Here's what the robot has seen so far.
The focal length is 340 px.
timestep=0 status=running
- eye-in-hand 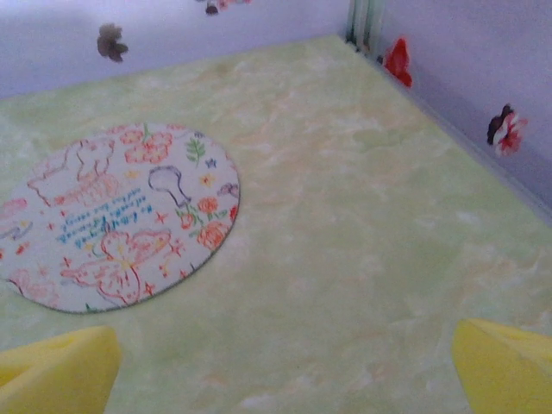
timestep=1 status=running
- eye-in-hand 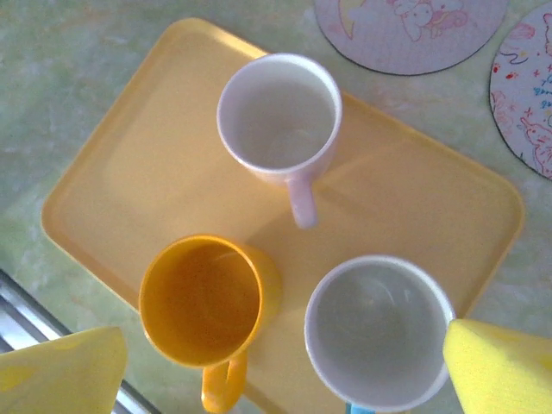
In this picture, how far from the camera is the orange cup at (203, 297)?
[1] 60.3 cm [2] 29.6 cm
[2] 29.6 cm

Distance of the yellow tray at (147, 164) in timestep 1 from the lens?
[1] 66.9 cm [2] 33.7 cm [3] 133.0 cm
[2] 33.7 cm

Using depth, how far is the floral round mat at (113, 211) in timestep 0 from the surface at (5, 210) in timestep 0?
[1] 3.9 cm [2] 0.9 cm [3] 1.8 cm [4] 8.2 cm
[4] 8.2 cm

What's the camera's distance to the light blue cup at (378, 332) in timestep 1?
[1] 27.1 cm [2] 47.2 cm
[1] 27.1 cm

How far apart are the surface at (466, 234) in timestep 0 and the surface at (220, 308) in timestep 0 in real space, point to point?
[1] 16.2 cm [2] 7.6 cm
[1] 16.2 cm

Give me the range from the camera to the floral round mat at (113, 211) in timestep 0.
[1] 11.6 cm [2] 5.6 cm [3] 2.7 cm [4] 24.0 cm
[4] 24.0 cm

